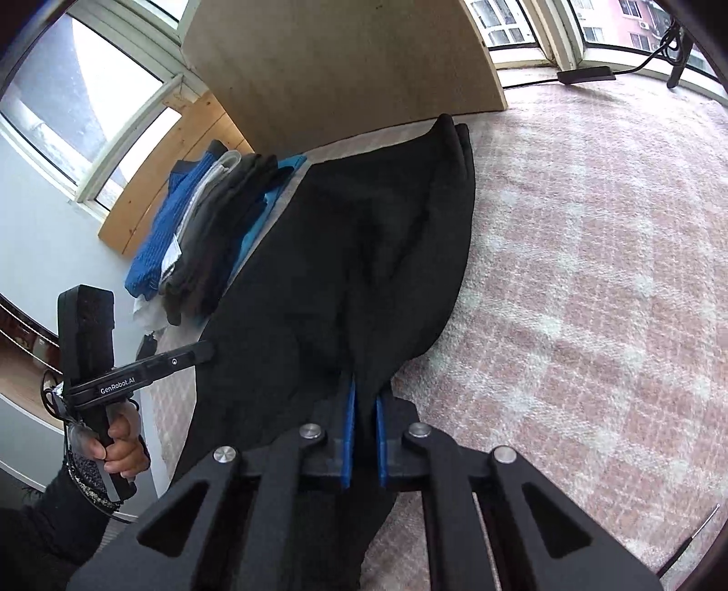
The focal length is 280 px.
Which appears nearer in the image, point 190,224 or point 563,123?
point 563,123

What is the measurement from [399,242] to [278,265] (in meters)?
0.13

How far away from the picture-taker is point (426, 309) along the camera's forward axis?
136 millimetres

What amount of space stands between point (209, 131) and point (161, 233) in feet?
1.32

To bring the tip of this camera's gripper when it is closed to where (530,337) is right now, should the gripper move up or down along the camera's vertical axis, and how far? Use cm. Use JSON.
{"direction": "up", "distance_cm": 2.1}

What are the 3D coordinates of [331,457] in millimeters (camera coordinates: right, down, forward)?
(-8, 41, 67)

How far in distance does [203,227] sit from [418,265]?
324 mm

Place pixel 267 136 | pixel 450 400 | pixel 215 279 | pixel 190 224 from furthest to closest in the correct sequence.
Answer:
pixel 267 136 → pixel 215 279 → pixel 190 224 → pixel 450 400

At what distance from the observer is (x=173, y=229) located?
32.5cm

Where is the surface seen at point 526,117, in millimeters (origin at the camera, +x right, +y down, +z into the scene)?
(144, -165, 176)

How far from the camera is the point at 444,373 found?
0.431ft

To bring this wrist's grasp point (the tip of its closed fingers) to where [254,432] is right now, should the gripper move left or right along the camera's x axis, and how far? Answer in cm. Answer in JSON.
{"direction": "left", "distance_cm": 7.4}

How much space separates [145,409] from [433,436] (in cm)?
52.8

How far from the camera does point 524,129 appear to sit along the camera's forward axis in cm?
17.0

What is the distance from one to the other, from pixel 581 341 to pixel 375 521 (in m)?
0.12

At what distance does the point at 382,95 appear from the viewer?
279 millimetres

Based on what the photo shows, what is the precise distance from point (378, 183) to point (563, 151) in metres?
0.15

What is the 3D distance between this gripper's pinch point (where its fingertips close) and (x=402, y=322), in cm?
3.3

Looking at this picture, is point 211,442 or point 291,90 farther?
point 291,90

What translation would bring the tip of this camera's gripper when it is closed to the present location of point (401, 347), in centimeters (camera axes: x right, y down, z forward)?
(1.7, -1.6, -0.1)

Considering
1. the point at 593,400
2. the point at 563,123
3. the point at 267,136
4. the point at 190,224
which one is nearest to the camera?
the point at 593,400

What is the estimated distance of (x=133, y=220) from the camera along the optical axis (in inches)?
18.51

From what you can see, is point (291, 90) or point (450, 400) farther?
point (291, 90)

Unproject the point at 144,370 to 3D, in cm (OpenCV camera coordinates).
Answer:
(-17.9, 5.5, 17.5)

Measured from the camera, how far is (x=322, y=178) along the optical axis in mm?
291

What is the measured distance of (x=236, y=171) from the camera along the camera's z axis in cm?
35.8

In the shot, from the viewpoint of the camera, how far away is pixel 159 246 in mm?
315
